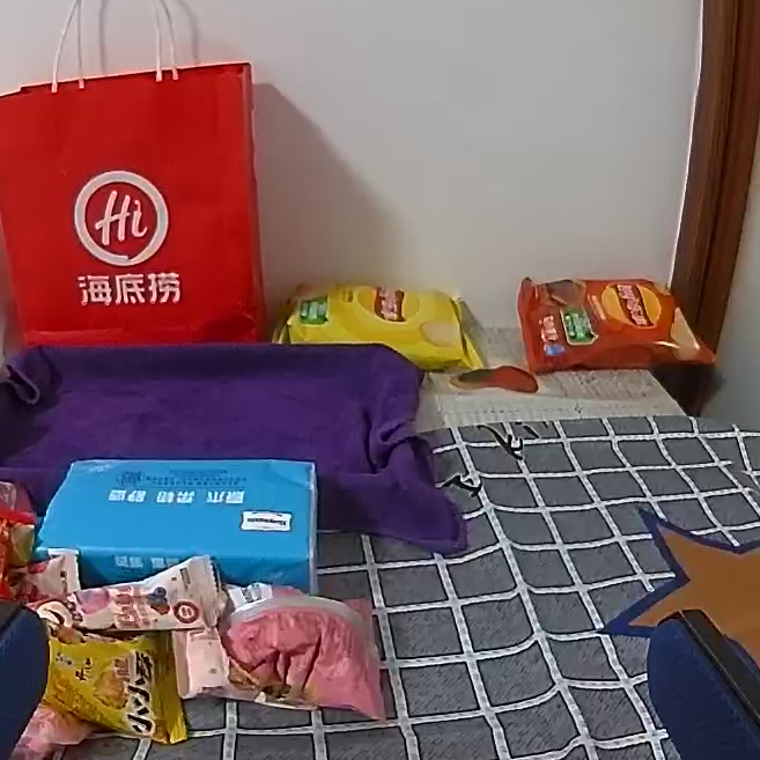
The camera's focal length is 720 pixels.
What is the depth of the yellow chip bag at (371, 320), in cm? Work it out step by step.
Actual size ≈ 16.8 cm
Endpoints: (290, 305), (468, 338)
Size in the image = √((468 - 290)² + (338 - 305)²) = 181 px
Distance = focal length · actual size / size in the image = 720 · 16.8 / 181 = 66.8 cm
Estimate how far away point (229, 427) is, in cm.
56.1
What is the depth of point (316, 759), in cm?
30.0
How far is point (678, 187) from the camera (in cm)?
69.1
